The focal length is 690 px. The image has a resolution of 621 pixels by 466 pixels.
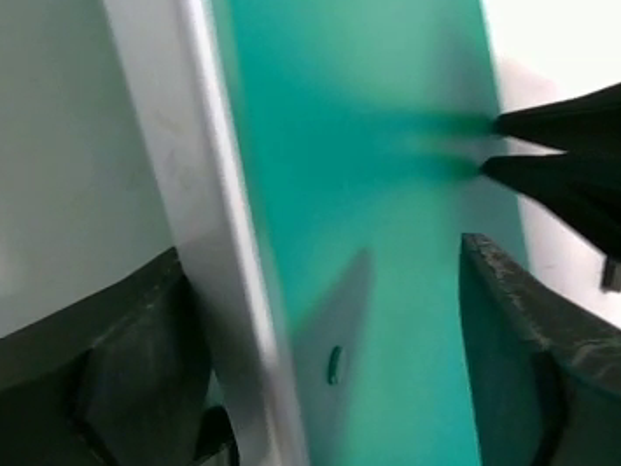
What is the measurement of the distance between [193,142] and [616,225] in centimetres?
23.8

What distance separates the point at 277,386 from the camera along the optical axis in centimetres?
12.6

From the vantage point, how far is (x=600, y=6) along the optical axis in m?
0.433

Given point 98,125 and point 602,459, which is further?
point 98,125

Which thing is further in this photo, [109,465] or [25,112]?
[25,112]

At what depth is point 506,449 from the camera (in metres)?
0.102

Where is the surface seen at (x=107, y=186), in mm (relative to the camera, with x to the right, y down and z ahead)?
(-49, -11, 169)

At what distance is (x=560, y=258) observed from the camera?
16.75 inches

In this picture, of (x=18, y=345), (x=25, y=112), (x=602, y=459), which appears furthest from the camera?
(x=25, y=112)

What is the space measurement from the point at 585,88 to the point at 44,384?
423 mm

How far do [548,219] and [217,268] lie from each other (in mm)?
325

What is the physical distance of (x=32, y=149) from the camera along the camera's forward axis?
153 millimetres

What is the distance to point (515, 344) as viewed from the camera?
9.3 centimetres

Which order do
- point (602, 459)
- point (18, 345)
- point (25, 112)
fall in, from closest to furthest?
point (602, 459)
point (18, 345)
point (25, 112)

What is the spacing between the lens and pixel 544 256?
405 mm

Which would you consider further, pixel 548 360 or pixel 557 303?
pixel 557 303

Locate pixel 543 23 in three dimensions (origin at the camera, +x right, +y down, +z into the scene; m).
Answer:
(0.128, -0.115, 0.362)

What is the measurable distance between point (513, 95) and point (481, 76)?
5.2 centimetres

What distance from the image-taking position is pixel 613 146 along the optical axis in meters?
0.297

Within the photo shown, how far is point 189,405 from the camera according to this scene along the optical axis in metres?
0.126

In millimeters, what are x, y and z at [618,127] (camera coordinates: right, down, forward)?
(134, -46, 286)

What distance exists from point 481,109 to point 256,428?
0.206 meters

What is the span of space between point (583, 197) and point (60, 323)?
0.246 m
